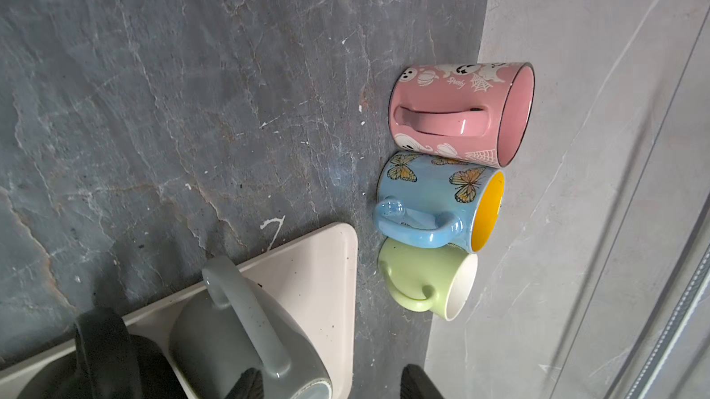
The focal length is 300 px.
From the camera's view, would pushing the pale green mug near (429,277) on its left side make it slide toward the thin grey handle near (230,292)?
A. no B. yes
A.
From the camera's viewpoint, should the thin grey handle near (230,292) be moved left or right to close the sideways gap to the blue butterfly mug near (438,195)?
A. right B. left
A.
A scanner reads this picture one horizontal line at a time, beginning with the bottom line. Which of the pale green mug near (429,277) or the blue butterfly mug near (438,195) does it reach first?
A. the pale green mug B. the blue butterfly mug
A.
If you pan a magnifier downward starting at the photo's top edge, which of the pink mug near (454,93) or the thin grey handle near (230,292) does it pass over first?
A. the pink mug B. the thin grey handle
A.
